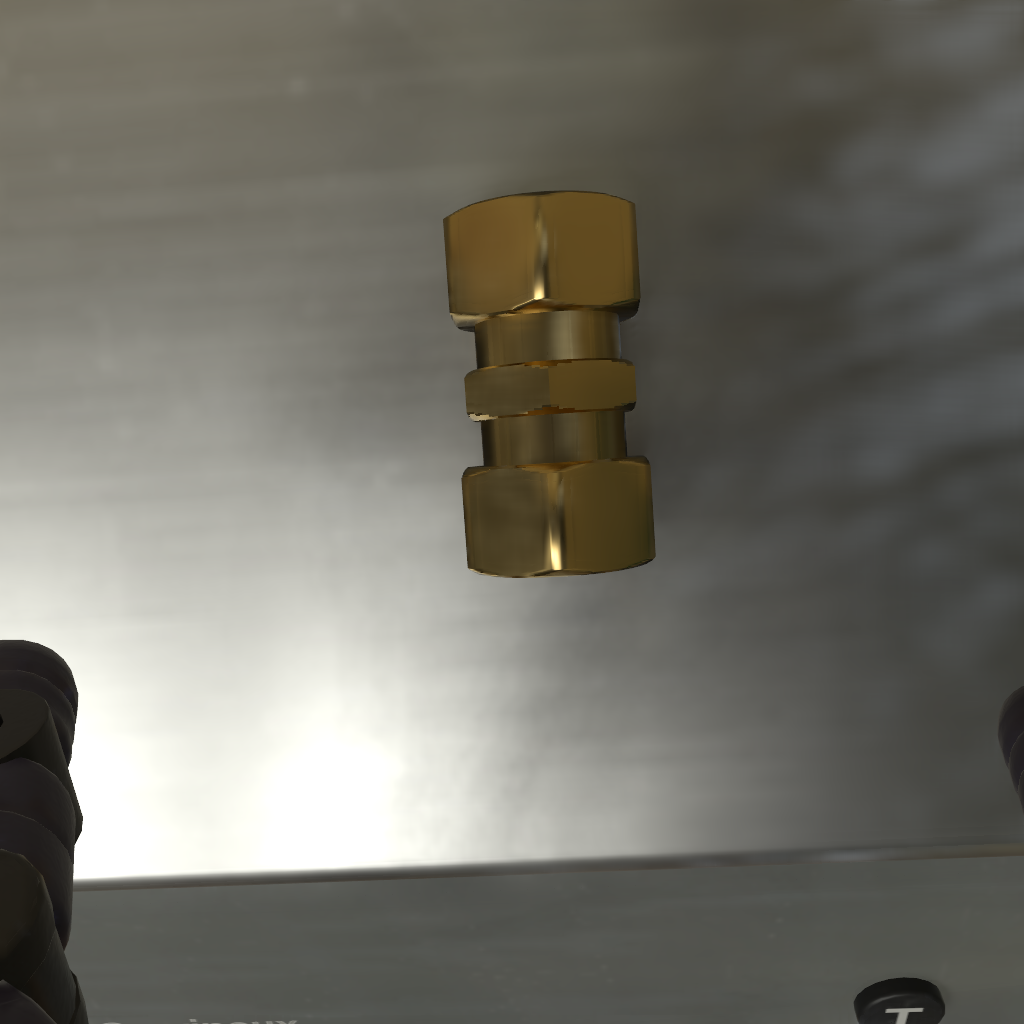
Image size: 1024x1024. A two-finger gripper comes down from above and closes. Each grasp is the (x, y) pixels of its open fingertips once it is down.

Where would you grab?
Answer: [[394, 405], [711, 380]]

